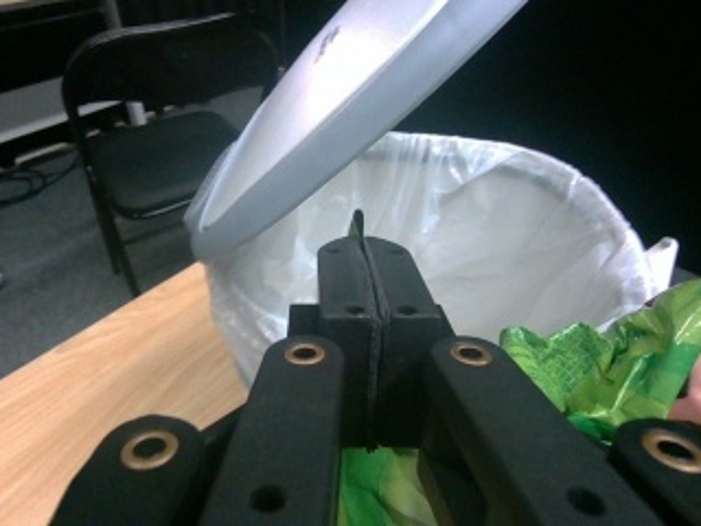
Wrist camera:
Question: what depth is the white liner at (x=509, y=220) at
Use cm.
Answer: 33

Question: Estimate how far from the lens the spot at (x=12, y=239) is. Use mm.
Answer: 1499

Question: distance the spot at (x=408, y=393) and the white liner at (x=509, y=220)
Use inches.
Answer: 11

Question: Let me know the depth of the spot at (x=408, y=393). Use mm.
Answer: 87

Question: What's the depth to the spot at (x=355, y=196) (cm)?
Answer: 33

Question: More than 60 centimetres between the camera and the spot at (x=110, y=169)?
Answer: Yes

